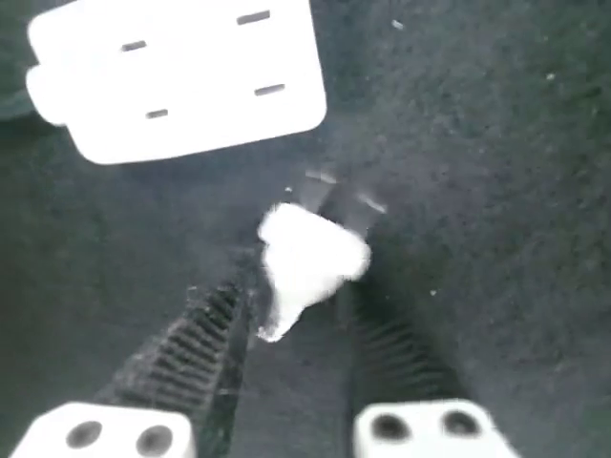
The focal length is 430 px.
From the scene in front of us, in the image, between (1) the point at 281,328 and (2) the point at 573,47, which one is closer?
(2) the point at 573,47

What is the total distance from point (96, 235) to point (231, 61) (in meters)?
0.062

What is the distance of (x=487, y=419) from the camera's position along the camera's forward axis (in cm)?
7.7

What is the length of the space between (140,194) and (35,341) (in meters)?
0.064

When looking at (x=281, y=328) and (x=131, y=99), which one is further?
(x=281, y=328)

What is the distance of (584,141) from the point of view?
0.095 metres

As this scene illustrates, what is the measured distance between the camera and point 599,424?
13.5 centimetres

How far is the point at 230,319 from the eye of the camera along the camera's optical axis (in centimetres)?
10.5

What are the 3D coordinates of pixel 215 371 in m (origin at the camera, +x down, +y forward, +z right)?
(0.031, 0.090, -0.018)

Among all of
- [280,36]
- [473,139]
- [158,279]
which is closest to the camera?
[280,36]

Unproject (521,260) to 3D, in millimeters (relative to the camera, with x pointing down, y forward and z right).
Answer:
(9, 110, 56)

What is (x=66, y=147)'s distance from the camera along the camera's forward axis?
103 mm

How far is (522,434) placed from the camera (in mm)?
139

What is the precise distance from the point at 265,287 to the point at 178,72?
0.196 ft

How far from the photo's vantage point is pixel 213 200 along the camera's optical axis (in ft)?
0.348

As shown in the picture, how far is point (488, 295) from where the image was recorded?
11.5cm

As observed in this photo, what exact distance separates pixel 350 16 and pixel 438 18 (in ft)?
0.056

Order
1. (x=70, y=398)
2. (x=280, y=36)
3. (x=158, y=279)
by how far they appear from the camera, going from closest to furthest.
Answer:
(x=280, y=36) < (x=158, y=279) < (x=70, y=398)

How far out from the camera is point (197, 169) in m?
0.102

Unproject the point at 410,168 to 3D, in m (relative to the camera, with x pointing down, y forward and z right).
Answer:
(-0.013, 0.100, 0.025)

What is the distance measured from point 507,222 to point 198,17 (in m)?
0.082

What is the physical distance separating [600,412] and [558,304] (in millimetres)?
48

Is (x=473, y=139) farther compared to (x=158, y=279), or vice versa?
(x=158, y=279)
